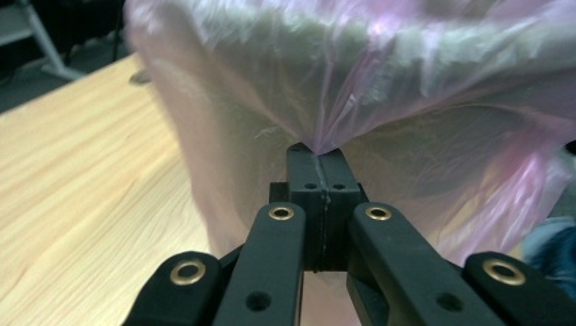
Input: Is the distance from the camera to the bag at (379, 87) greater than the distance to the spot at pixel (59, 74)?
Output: nope
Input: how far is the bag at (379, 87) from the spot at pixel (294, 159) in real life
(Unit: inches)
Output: 1.5
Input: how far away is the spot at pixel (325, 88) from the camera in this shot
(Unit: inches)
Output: 3.9
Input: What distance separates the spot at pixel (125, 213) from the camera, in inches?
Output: 10.7
